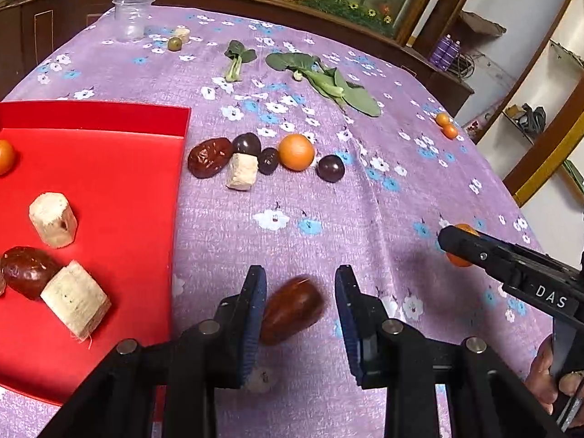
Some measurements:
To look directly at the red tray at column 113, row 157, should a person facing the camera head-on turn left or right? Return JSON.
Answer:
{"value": "right"}
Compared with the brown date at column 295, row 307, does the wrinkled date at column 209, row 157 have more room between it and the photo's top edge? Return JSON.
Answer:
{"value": "no"}
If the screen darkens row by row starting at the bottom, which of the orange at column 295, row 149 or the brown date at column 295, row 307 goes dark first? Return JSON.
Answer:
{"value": "the brown date"}
